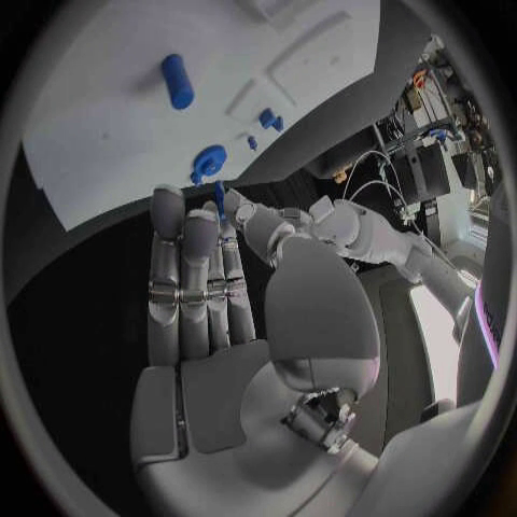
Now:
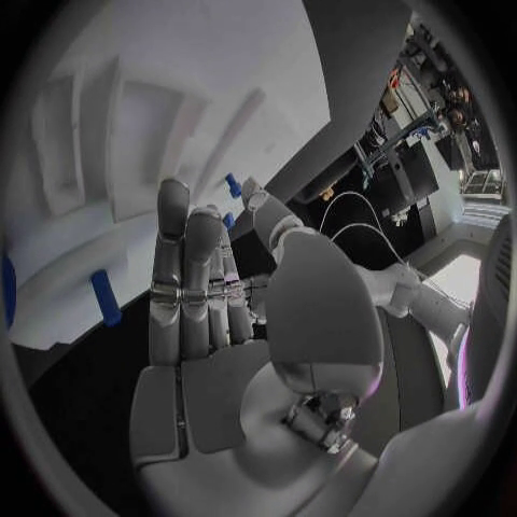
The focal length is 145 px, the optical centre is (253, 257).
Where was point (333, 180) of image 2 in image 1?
[348, 162]
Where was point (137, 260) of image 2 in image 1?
[191, 113]
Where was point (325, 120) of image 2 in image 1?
[368, 68]
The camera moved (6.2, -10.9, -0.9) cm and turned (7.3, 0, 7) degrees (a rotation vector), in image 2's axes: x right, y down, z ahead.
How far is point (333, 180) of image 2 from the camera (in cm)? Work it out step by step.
Same point in image 1: (348, 162)
Lens distortion: too large to triangulate
Depth by eye ~ 115.6 cm
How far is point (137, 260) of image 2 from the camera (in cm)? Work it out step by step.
Same point in image 1: (191, 113)
Lens distortion: too large to triangulate
Depth by eye ~ 14.9 cm
